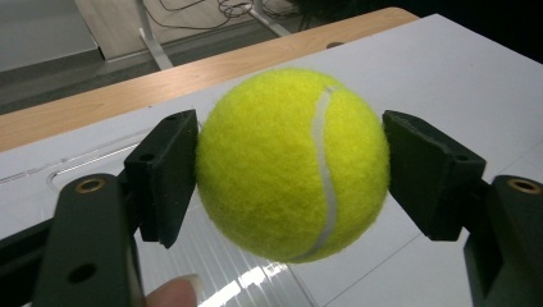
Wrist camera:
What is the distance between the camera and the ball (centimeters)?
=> about 8.1 cm
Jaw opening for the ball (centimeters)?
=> about 6.6 cm
